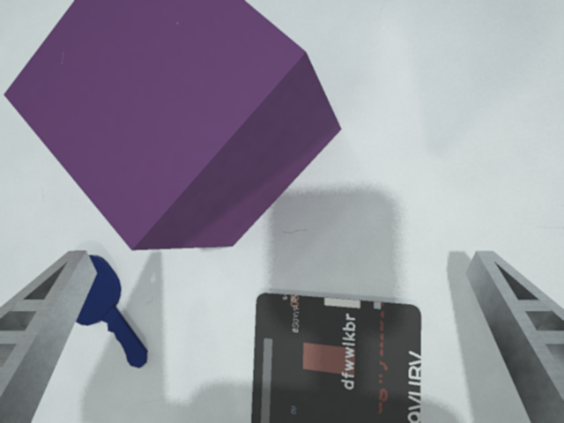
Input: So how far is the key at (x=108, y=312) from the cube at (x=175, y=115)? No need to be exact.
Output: 0.10 m
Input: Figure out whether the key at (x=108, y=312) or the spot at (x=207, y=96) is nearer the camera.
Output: the spot at (x=207, y=96)
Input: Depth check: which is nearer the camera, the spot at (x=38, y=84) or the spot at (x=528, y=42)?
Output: the spot at (x=38, y=84)
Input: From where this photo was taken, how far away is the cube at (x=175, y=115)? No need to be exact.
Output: 0.08 m
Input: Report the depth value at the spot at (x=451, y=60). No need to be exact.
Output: 0.12 m
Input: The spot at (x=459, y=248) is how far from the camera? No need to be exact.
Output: 0.12 m
